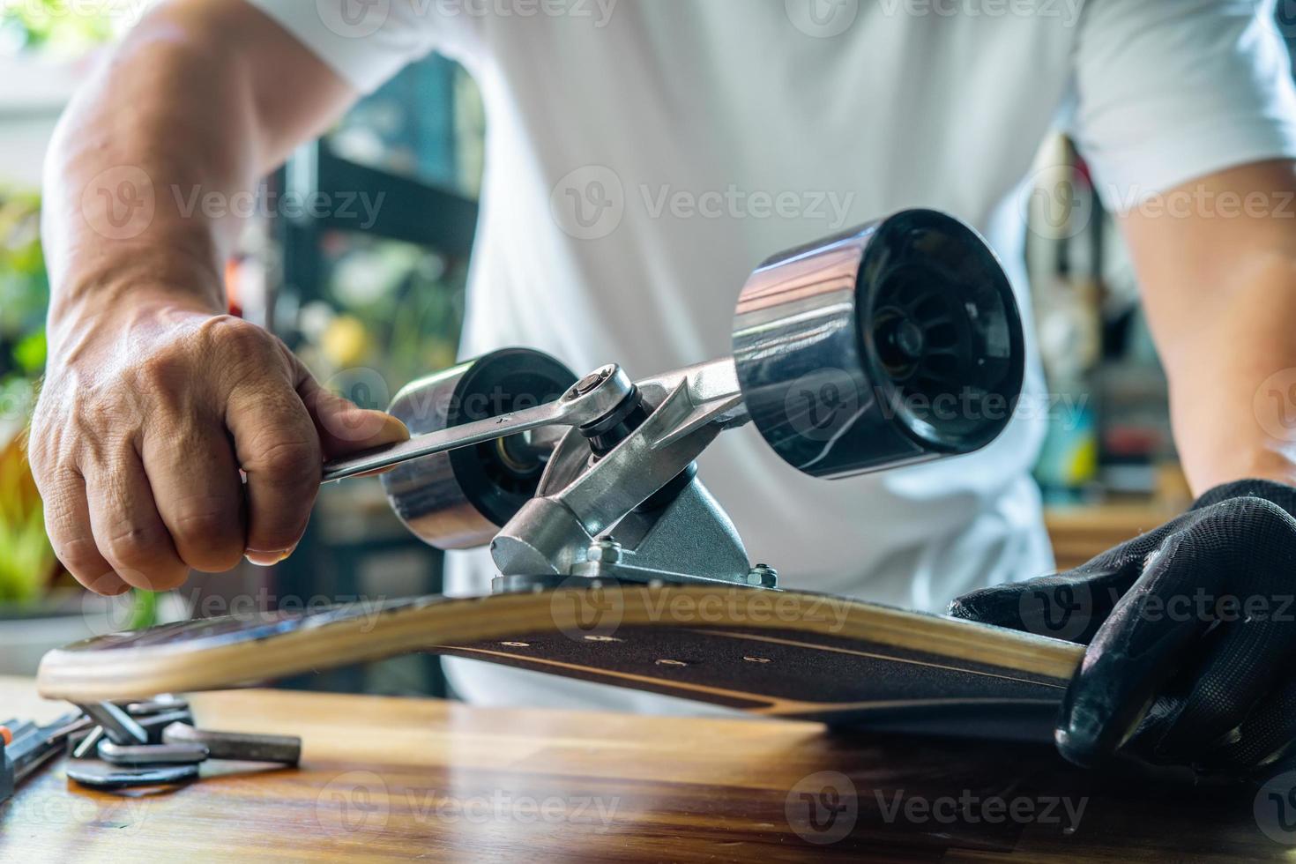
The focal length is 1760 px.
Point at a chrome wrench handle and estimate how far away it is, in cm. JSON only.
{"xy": [494, 428], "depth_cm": 52.0}
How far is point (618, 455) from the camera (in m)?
0.513
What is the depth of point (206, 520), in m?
0.545
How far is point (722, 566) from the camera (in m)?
0.532
